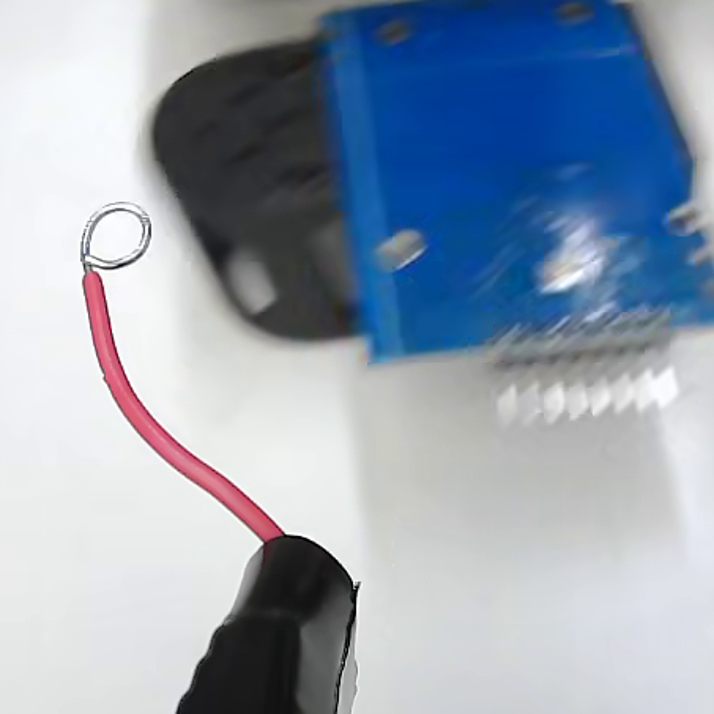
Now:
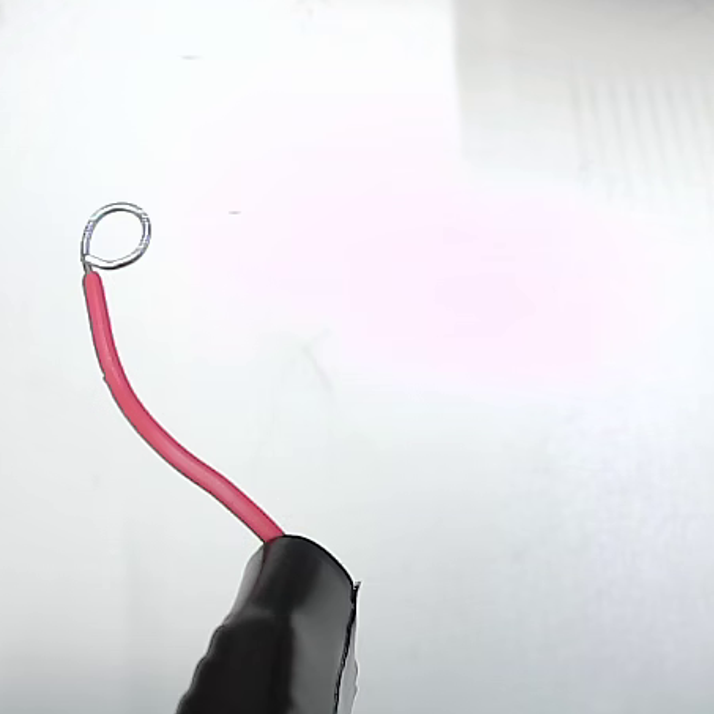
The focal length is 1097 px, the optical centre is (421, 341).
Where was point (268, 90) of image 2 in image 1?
[151, 536]
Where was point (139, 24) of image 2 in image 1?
[25, 462]
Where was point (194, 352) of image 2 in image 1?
out of view
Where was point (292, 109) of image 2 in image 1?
[175, 557]
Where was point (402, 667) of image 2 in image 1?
out of view
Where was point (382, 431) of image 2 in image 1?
out of view
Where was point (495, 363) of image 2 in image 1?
out of view
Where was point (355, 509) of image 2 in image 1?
out of view
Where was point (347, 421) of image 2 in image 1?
out of view
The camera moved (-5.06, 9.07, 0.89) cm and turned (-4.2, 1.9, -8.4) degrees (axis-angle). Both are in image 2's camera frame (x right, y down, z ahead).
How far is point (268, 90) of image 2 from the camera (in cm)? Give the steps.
Same point in image 1: (151, 536)
Lens distortion: too large to triangulate
Depth by eye ≈ 29.0 cm
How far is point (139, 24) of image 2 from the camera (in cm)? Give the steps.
Same point in image 1: (25, 462)
Lens distortion: too large to triangulate
Depth by eye ≈ 30.2 cm
